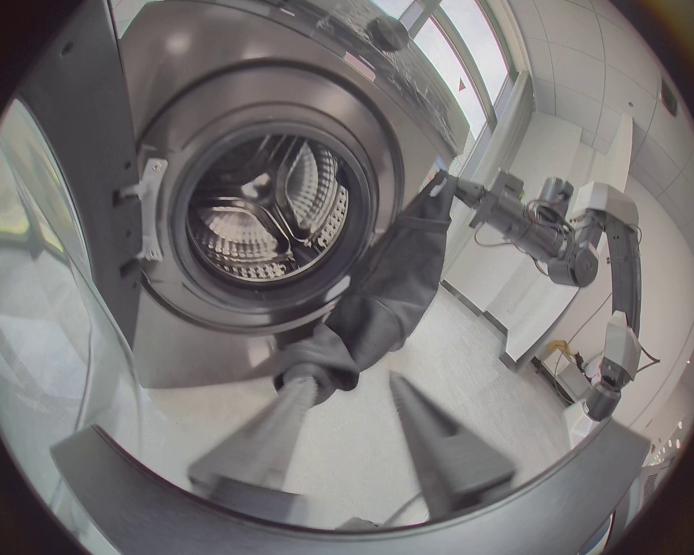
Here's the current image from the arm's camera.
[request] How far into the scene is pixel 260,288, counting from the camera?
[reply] ~37.1 cm.
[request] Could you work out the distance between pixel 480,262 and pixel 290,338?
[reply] ~230.9 cm.
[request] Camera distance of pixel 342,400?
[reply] ~55.2 cm.
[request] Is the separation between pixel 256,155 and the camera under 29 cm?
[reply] Nope.
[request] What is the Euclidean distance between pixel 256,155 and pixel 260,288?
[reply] ~33.3 cm.
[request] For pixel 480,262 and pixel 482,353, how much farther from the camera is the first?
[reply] ~68.2 cm.
